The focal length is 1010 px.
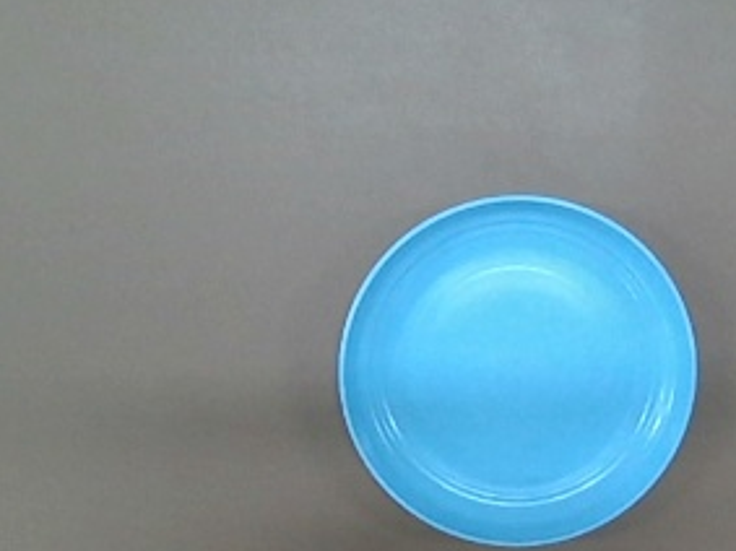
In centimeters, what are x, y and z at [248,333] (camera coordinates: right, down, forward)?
(-6.7, 3.4, 58.6)

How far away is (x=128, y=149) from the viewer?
584 millimetres

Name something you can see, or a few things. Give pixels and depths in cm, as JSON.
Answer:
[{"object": "blue plate", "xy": [518, 370], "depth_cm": 56.7}]

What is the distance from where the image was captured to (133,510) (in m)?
0.600

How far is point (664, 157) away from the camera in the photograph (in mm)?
554

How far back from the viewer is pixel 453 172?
56.7 cm

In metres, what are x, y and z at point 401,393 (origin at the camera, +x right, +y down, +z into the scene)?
(0.020, 0.068, 0.571)

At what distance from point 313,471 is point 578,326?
6.91 inches

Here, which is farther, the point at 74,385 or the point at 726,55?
the point at 74,385

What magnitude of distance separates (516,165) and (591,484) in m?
0.186

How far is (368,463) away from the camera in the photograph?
55.8 centimetres

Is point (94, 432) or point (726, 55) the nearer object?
point (726, 55)

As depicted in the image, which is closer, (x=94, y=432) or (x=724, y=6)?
(x=724, y=6)

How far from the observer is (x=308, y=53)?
57.0 centimetres

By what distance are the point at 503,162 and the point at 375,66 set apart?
0.087 m

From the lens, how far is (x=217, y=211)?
582mm

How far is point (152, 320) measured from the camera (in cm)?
59.0

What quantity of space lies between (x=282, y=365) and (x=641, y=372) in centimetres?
20.5
